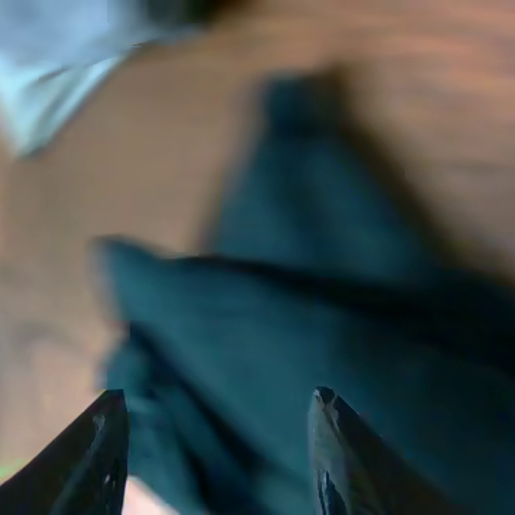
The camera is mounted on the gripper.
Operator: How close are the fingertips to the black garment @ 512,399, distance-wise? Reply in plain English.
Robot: About 79 mm from the black garment @ 512,399.
